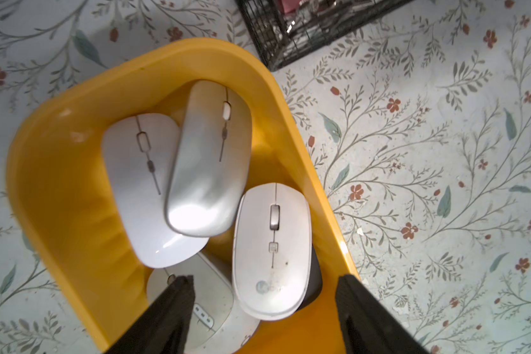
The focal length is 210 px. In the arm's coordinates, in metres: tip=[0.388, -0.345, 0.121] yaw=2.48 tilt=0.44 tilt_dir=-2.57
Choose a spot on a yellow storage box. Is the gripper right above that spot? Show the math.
Yellow storage box: pixel (56, 178)
Going straight down, the gripper lands at: (248, 235)
Offset right in the image ≈ -0.126 m
Offset up in the image ≈ 0.040 m
Image right, in the arm's axes = (cos(yaw), sin(yaw)) = (cos(2.48), sin(2.48)) = (-0.789, 0.614)
Image up, in the arm's axes = (-sin(yaw), cos(yaw)) = (-0.614, -0.789)
Move = offset right * image right + offset up * image up = -0.126 * (-0.789, 0.614) + 0.040 * (-0.614, -0.789) = (0.075, -0.109) m
Goal = tip + move = (0.388, -0.345) + (0.075, -0.109) = (0.463, -0.454) m
Distance to move = sqrt(0.075^2 + (-0.109)^2) = 0.132 m
Lined up (within 0.02 m)? 0.132 >= 0.02, so no
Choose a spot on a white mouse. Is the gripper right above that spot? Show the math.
White mouse: pixel (272, 247)
Going straight down, the gripper lands at: (248, 235)
Offset right in the image ≈ 0.016 m
Offset up in the image ≈ -0.008 m
Image right, in the arm's axes = (cos(yaw), sin(yaw)) = (cos(2.48), sin(2.48)) = (-0.789, 0.614)
Image up, in the arm's axes = (-sin(yaw), cos(yaw)) = (-0.614, -0.789)
Move = offset right * image right + offset up * image up = 0.016 * (-0.789, 0.614) + (-0.008) * (-0.614, -0.789) = (-0.008, 0.016) m
Goal = tip + move = (0.388, -0.345) + (-0.008, 0.016) = (0.380, -0.329) m
Distance to move = sqrt((-0.008)^2 + 0.016^2) = 0.018 m
Lined up (within 0.02 m)? 0.018 < 0.02, so yes
